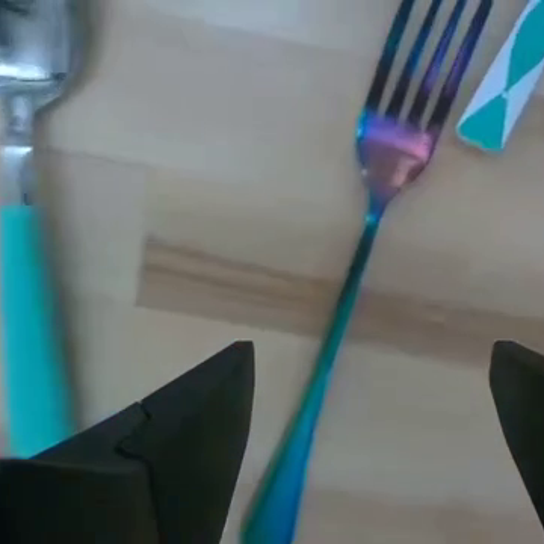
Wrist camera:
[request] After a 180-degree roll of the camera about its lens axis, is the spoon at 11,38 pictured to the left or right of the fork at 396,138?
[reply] Right
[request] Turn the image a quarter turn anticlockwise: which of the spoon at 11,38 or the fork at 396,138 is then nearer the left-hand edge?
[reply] The spoon
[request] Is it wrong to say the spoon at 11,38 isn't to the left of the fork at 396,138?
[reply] Yes
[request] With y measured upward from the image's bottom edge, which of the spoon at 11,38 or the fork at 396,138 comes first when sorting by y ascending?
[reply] The fork
